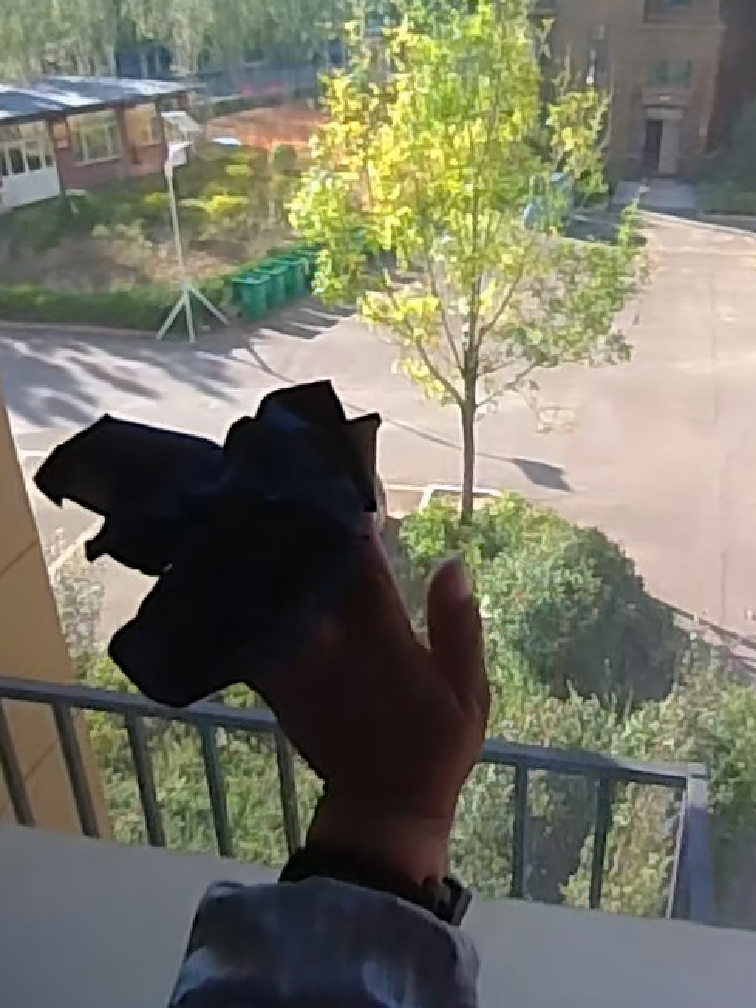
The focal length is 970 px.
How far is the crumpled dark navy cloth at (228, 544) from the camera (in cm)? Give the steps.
Opposite edges: (34, 484), (378, 484)
Real size ≈ 12.9 cm
Size in pixels = 378 - 34 = 344 px
Distance = focal length × real size / size in pixels = 970 × 12.9 / 344 = 36.4 cm
